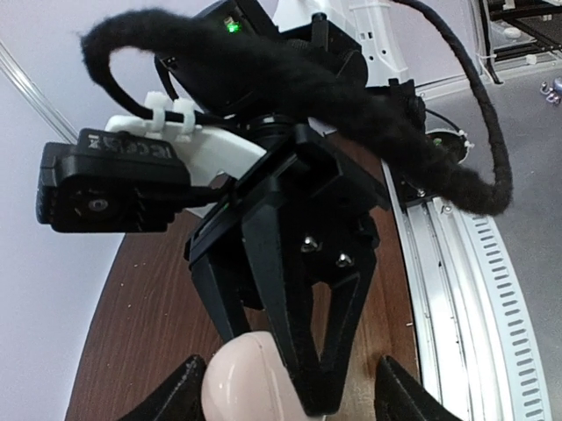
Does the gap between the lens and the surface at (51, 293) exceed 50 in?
No

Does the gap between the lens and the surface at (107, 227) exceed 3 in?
Yes

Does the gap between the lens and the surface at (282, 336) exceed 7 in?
No

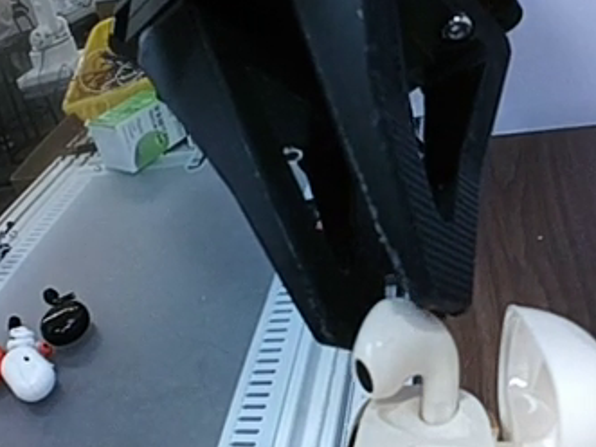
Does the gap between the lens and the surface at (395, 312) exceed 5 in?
No

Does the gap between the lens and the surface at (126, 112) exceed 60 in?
No

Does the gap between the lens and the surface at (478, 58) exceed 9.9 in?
No

